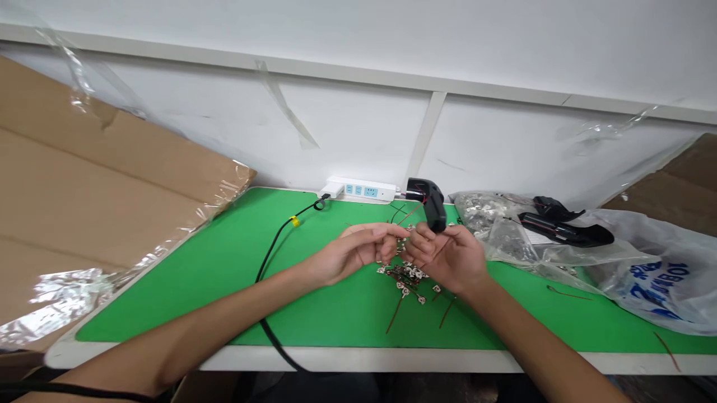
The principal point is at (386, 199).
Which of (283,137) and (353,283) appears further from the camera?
(283,137)

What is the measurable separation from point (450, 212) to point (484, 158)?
0.199 meters

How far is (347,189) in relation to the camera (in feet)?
1.511

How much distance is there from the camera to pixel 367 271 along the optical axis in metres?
0.306

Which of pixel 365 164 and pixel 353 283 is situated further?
pixel 365 164

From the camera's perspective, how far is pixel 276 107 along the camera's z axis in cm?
33.3

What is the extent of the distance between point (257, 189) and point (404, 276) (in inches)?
17.35

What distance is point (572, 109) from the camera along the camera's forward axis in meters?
0.326

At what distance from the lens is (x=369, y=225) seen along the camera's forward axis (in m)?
0.254

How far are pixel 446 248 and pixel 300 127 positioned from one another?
16.04 inches

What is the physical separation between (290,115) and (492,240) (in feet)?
1.709

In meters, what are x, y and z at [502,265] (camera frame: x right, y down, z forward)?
(0.227, 0.171, 0.346)

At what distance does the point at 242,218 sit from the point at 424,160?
1.426 feet

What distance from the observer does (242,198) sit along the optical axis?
0.421 meters

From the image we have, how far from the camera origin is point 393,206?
467 mm

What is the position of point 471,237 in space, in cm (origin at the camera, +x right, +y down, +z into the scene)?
(11.3, 6.5, 23.5)

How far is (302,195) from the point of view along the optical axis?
0.454 m

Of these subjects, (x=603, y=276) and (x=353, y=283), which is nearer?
(x=353, y=283)

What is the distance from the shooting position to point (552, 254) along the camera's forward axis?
1.108ft

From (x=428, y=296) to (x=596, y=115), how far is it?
1.776 feet

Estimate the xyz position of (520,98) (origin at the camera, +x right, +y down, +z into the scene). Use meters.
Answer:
(0.235, -0.236, 0.309)
